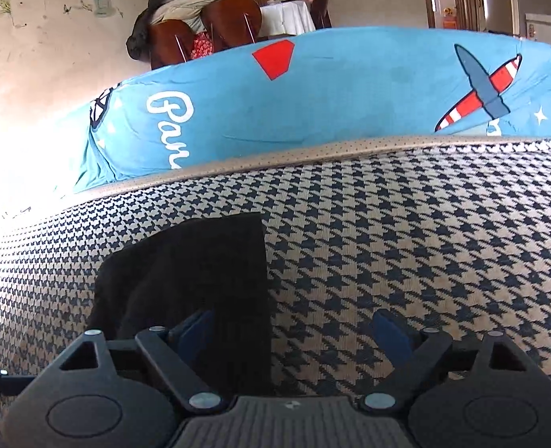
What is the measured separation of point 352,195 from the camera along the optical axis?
0.30 m

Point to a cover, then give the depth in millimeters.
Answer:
(429, 254), 216 millimeters

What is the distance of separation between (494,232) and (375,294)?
0.13 m

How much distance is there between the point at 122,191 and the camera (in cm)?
44.7

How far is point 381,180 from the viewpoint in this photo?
0.31m

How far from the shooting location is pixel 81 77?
121.9cm

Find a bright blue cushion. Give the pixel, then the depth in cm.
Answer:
(349, 90), 36.2 cm

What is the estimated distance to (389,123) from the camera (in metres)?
0.36

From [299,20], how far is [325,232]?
5.827 ft

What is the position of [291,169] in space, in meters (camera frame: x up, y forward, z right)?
(0.069, 0.373, 0.020)

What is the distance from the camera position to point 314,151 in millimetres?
378

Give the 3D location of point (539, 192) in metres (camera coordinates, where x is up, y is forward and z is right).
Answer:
(0.041, 0.229, 0.287)

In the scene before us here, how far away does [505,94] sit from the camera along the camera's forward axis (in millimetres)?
305

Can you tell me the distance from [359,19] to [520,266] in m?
3.90

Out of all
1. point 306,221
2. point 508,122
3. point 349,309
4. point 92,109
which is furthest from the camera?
point 92,109

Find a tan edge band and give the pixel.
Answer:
(329, 152)

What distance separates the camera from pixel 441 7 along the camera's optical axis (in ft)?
9.13

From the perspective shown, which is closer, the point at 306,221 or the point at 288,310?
the point at 288,310

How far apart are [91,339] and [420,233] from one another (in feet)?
0.80

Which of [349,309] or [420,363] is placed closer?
[420,363]
